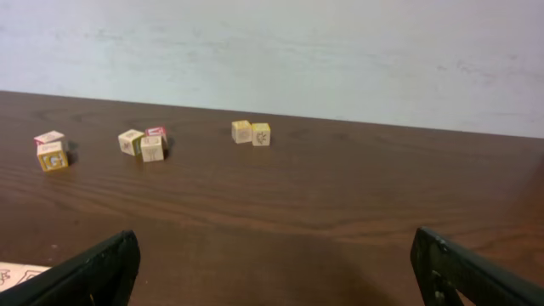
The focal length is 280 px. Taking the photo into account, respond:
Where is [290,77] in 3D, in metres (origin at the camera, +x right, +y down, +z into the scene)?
(0.042, -0.150, 0.559)

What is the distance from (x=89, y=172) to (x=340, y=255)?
361 millimetres

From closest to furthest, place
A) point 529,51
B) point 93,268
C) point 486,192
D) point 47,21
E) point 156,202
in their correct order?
point 93,268 < point 156,202 < point 486,192 < point 529,51 < point 47,21

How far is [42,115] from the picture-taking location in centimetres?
54.8

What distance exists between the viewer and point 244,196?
370 mm

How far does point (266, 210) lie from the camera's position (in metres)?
0.350

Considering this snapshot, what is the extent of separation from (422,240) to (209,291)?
0.221 meters

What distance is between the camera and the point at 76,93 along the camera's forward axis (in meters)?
0.634

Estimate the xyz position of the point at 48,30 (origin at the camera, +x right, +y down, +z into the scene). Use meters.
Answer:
(-0.460, -0.254, 0.570)

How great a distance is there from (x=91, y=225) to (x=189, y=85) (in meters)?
0.361

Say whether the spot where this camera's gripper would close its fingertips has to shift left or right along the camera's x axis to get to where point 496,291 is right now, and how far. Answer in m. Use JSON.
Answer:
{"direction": "right", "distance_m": 0.050}

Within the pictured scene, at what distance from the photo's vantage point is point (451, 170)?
1.478 feet

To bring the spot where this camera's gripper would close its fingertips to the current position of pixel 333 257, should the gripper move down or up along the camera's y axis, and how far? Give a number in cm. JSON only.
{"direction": "down", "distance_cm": 7.9}

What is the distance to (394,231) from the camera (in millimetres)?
329

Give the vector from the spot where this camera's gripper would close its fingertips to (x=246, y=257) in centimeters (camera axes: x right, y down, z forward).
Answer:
(-2.4, 7.6, 19.4)

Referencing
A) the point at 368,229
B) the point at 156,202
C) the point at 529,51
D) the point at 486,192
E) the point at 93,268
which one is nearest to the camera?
the point at 93,268

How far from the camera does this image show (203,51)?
553 millimetres

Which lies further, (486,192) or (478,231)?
(486,192)

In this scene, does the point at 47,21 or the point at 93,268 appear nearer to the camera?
the point at 93,268

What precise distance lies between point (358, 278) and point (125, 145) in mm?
377

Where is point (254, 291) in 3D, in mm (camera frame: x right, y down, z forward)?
(-14, 131, 257)

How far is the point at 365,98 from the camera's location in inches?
22.08

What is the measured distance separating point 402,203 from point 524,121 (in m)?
0.397

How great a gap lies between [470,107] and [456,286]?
0.604 meters

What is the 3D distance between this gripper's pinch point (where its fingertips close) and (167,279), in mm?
212

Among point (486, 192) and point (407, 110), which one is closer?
point (486, 192)

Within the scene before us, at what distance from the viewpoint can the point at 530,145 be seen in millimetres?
546
